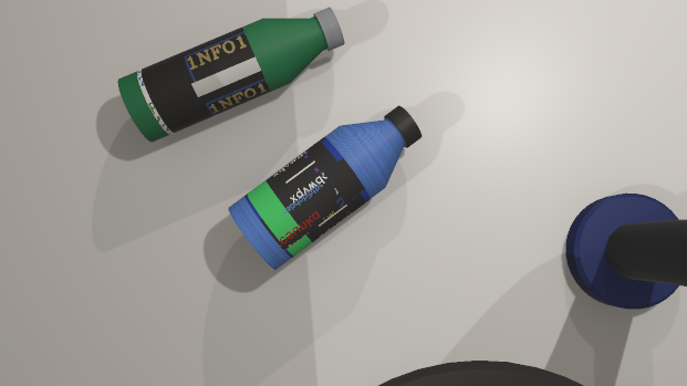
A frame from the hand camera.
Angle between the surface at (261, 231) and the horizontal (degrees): 7°
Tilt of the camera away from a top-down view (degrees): 6°
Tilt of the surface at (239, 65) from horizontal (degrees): 19°
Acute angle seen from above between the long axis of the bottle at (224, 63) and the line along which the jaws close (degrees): 24°
